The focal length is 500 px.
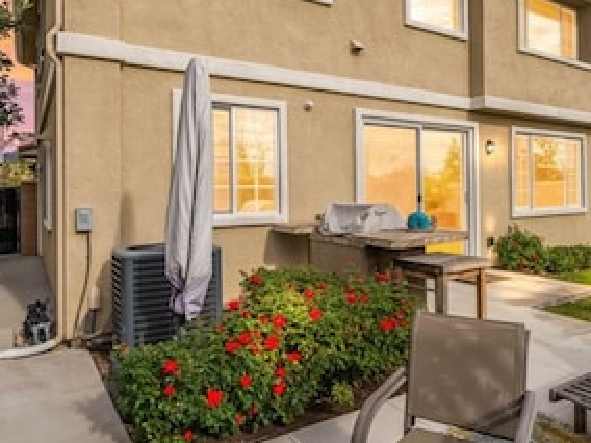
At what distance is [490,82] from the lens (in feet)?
31.4

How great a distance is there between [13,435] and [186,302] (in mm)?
1617

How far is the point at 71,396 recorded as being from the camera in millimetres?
5014

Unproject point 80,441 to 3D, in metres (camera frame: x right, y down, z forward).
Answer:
(-1.61, 1.66, 4.14)

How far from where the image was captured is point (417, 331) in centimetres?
313

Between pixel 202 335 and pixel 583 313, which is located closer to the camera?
pixel 202 335

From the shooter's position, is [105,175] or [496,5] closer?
[105,175]

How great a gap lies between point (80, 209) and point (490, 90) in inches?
304

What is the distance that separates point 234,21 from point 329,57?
1.71m

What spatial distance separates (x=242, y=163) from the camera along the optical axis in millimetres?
7486

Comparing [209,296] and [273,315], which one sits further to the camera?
[209,296]

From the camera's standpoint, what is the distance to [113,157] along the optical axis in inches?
255

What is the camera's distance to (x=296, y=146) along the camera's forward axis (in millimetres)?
7830

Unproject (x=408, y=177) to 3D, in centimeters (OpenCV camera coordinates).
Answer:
(219, -85, 921)

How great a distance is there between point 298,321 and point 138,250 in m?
2.57

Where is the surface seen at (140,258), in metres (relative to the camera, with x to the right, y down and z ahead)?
(-1.66, 0.38, 5.69)

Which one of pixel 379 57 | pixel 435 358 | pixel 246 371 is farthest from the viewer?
pixel 379 57

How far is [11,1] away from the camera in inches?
519

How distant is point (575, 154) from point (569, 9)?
12.1 feet

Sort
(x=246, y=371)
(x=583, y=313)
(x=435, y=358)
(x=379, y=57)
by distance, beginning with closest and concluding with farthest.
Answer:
(x=435, y=358)
(x=246, y=371)
(x=583, y=313)
(x=379, y=57)

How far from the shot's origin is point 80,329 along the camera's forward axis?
654cm

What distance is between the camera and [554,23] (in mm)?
11234

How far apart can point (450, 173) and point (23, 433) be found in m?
8.09
